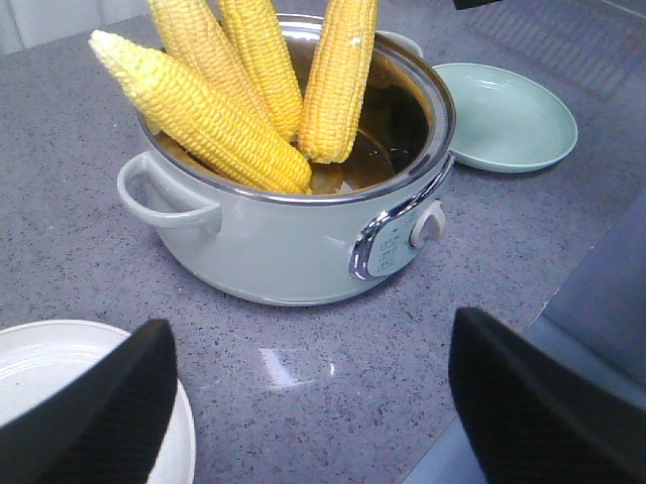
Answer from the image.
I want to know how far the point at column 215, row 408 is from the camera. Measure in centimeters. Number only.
35.1
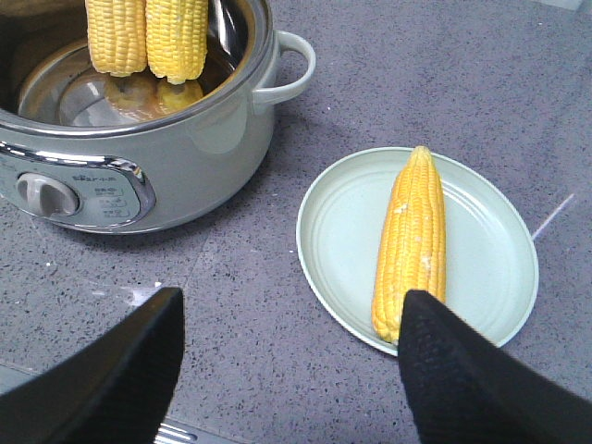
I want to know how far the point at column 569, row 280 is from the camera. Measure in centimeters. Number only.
40.0
